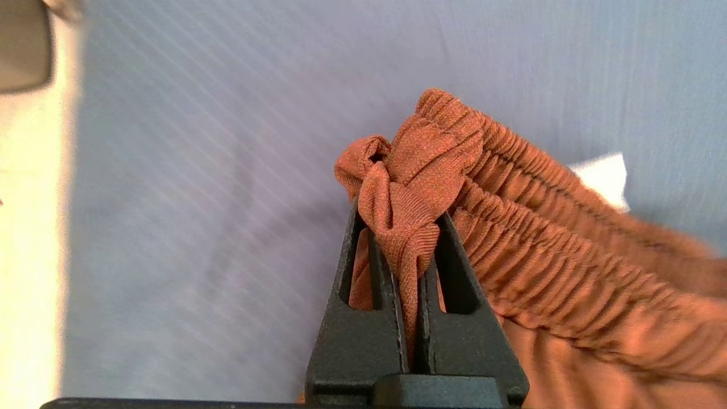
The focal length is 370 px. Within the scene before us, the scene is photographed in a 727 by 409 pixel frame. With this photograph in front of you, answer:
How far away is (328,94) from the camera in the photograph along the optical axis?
187mm

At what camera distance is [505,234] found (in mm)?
149

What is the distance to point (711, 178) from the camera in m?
0.203

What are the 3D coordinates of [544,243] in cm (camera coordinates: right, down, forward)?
(7.4, 1.3, 15.1)

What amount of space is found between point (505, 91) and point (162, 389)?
0.731 ft

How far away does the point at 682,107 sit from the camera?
204 mm

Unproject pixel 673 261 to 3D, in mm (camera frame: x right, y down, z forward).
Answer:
(142, 23, 169)

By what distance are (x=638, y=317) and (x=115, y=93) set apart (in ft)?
0.851

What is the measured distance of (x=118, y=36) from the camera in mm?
182

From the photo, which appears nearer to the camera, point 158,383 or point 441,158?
point 441,158

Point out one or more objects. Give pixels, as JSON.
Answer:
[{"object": "bunched rust fabric", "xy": [406, 222]}]

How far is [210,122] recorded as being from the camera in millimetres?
181

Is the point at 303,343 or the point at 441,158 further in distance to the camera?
the point at 303,343

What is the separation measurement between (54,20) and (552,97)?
259 millimetres

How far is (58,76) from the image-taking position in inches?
7.14

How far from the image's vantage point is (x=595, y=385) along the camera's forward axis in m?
0.152

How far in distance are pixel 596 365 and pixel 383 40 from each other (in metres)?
0.182
